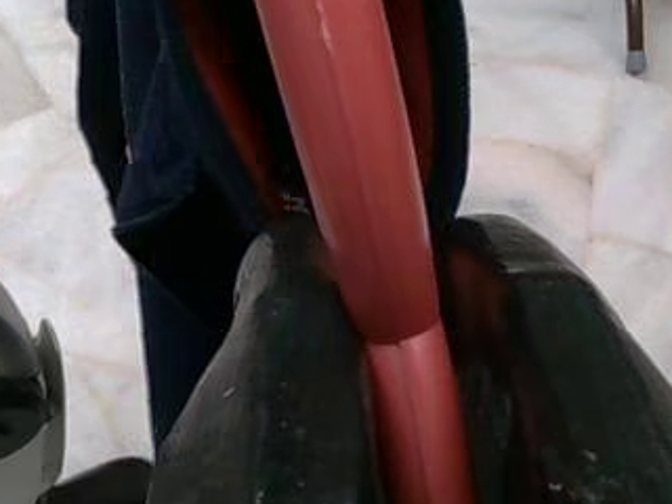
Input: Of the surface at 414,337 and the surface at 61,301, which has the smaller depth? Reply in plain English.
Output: Looking at the surface at 414,337 and the surface at 61,301, the camera sits closer to the surface at 414,337.
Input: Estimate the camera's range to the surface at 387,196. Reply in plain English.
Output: Judging by eye, the surface at 387,196 is 71 mm from the camera.
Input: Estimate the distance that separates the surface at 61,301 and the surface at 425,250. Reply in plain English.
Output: From the surface at 61,301 to the surface at 425,250 it is 941 mm.
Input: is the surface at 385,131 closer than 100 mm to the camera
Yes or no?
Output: yes
